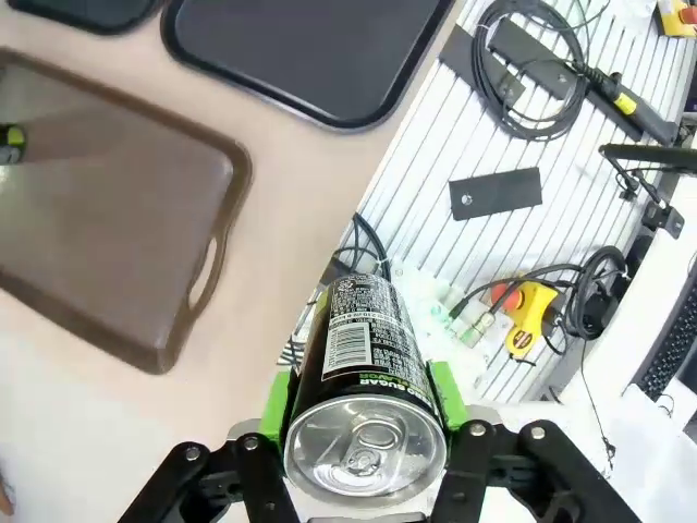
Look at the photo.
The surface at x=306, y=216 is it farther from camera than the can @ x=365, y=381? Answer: Yep
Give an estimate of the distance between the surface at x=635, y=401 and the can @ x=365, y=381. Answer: The surface at x=635, y=401 and the can @ x=365, y=381 are 64.2cm apart.
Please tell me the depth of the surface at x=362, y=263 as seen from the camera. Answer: In camera coordinates, the surface at x=362, y=263 has a depth of 56.9cm.
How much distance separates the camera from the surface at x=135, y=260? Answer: Along the camera's viewing axis, the surface at x=135, y=260 is 39.4cm out.
